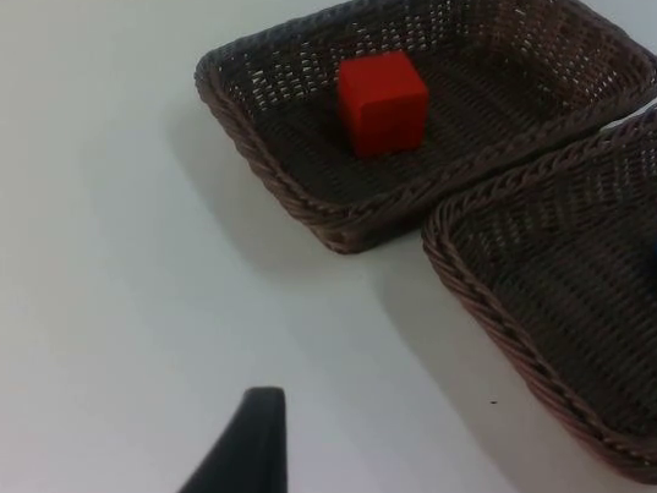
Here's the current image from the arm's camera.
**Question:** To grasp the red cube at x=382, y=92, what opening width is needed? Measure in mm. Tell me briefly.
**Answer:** The red cube at x=382, y=92 is approximately 63 millimeters in width.

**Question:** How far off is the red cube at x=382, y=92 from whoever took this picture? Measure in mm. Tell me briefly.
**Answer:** The red cube at x=382, y=92 appears at a camera distance of 506 millimeters.

